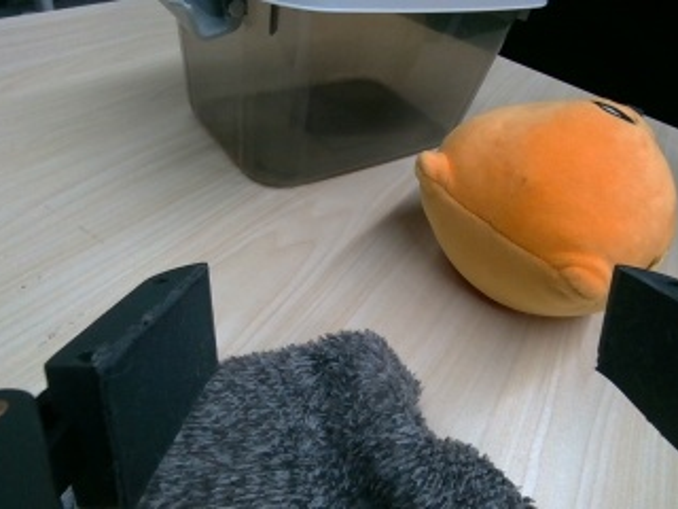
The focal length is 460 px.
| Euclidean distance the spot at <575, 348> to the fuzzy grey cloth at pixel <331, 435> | 6.0 in. |
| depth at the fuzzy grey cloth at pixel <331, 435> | 6.9 in. |
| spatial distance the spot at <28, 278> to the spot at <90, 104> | 6.6 in. |
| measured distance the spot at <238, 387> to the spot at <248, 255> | 3.8 in. |
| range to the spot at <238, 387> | 7.1 in. |
